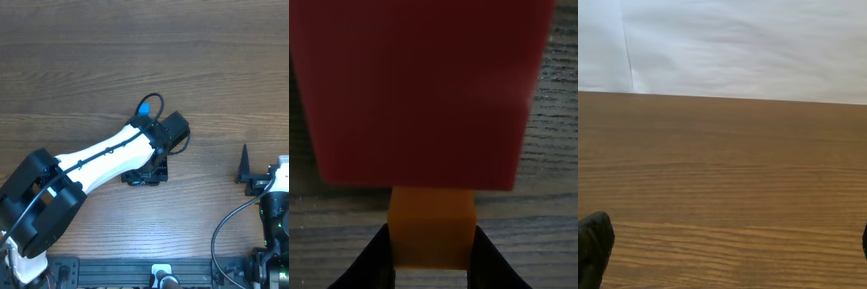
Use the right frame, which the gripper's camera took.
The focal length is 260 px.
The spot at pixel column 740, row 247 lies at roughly 11.4 inches from the camera.
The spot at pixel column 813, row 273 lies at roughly 10.3 inches from the camera.
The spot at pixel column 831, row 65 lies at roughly 23.2 inches from the camera.
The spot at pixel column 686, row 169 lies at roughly 15.9 inches from the camera.
